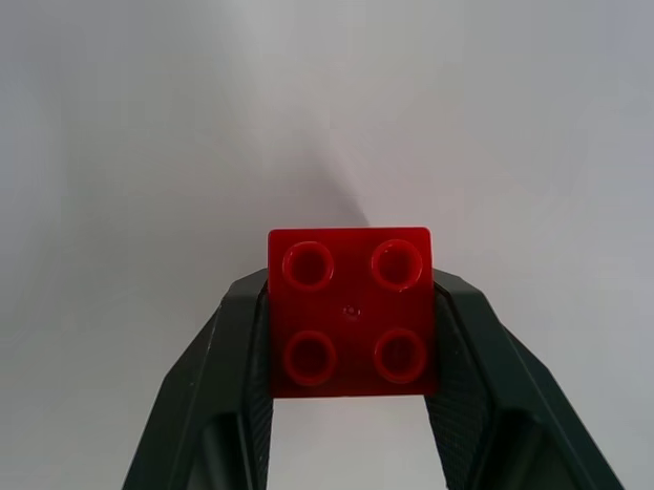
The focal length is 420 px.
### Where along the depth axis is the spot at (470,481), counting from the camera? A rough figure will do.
around 6 cm

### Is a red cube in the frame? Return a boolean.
true

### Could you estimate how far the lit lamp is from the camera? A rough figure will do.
no lit lamp in this image

